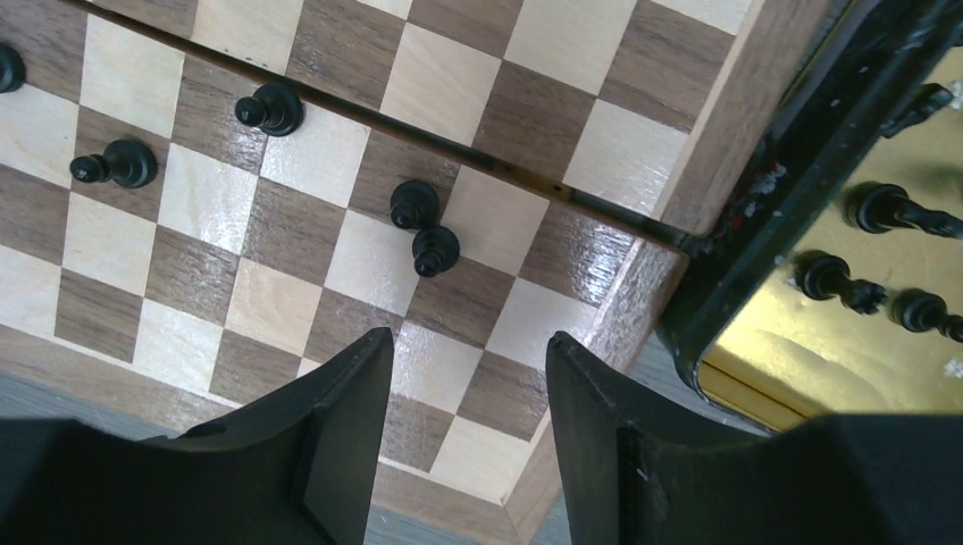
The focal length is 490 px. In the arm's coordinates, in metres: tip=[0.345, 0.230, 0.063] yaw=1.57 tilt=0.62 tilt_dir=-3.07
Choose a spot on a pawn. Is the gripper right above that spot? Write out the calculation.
Pawn: pixel (125, 167)
Going straight down, the gripper lands at: (470, 312)
Error right in the image: about -0.109 m
Error up in the image: about 0.050 m
Image right, in the arm's axes = (cos(yaw), sin(yaw)) = (cos(1.57), sin(1.57)) = (0.001, 1.000)
Image up, in the arm's axes = (-sin(yaw), cos(yaw)) = (-1.000, 0.001)
Move = error right * image right + error up * image up = -0.109 * (0.001, 1.000) + 0.050 * (-1.000, 0.001) = (-0.050, -0.109) m
Goal = tip + move = (0.345, 0.230) + (-0.050, -0.109) = (0.295, 0.121) m
Length of the move = sqrt((-0.050)^2 + (-0.109)^2) = 0.120 m
Lined up (within 0.02 m)? 0.120 >= 0.02, so no
